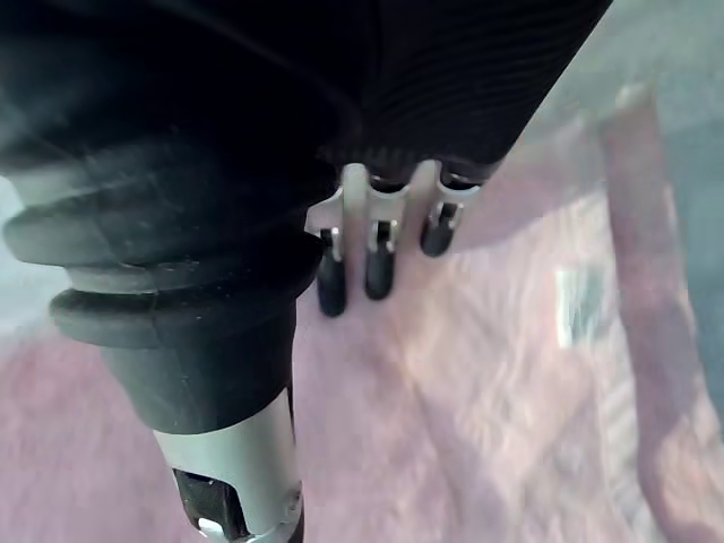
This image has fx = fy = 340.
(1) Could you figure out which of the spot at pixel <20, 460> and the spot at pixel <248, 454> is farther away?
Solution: The spot at pixel <20, 460>.
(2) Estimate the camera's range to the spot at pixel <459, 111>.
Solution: About 7.1 cm.
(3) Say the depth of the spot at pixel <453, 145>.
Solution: About 8.2 cm.
